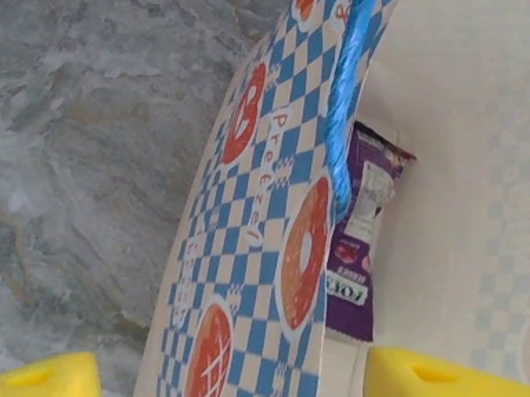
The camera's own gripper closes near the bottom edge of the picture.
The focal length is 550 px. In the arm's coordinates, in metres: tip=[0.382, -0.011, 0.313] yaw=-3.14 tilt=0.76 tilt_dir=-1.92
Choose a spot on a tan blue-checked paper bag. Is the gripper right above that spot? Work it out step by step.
Tan blue-checked paper bag: pixel (224, 394)
Going straight down, the gripper lands at: (94, 335)
Error right in the image ≈ 0.031 m
Error up in the image ≈ -0.016 m
Image right, in the arm's axes = (cos(yaw), sin(yaw)) = (cos(-3.14), sin(-3.14)) = (-1.000, -0.002)
Image up, in the arm's axes = (-sin(yaw), cos(yaw)) = (0.002, -1.000)
Move = error right × image right + error up × image up = 0.031 × (-1.000, -0.002) + (-0.016) × (0.002, -1.000) = (-0.031, 0.016) m
Goal = tip + move = (0.382, -0.011) + (-0.031, 0.016) = (0.351, 0.005) m
Length of the move = √((-0.031)² + 0.016²) = 0.035 m
Lined up (within 0.02 m)? 0.035 ≥ 0.02, so no
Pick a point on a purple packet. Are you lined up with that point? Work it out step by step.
Purple packet: pixel (378, 161)
Going straight down, the gripper lands at: (94, 335)
Error right in the image ≈ 0.199 m
Error up in the image ≈ 0.126 m
Image right, in the arm's axes = (cos(yaw), sin(yaw)) = (cos(-3.14), sin(-3.14)) = (-1.000, -0.002)
Image up, in the arm's axes = (-sin(yaw), cos(yaw)) = (0.002, -1.000)
Move = error right × image right + error up × image up = 0.199 × (-1.000, -0.002) + 0.126 × (0.002, -1.000) = (-0.199, -0.126) m
Goal = tip + move = (0.382, -0.011) + (-0.199, -0.126) = (0.183, -0.137) m
Length of the move = √((-0.199)² + (-0.126)²) = 0.236 m
Lined up (within 0.02 m)? 0.236 ≥ 0.02, so no
